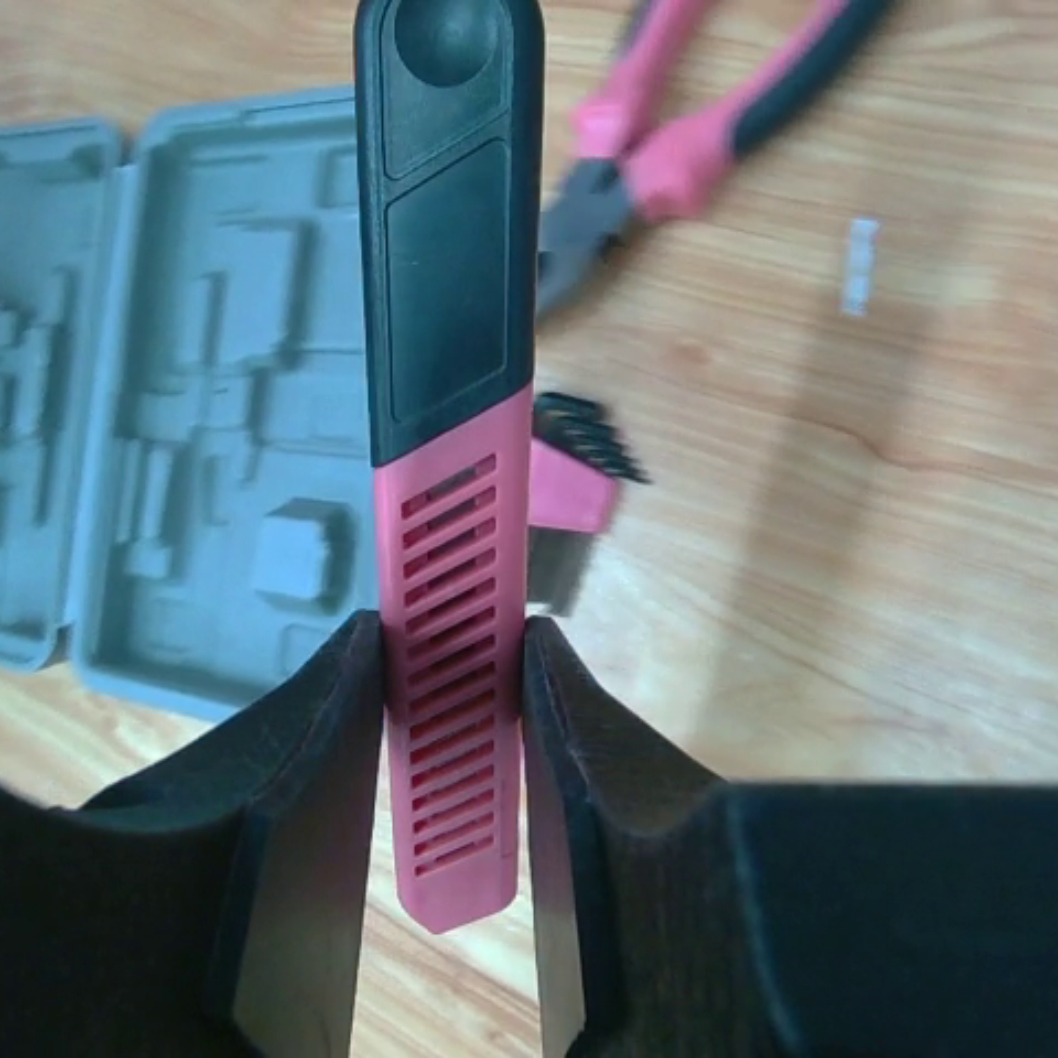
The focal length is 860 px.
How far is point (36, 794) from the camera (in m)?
0.331
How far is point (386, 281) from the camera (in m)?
0.116
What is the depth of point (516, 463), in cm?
12.8
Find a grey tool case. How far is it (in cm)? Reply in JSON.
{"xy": [109, 386], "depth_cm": 29.6}
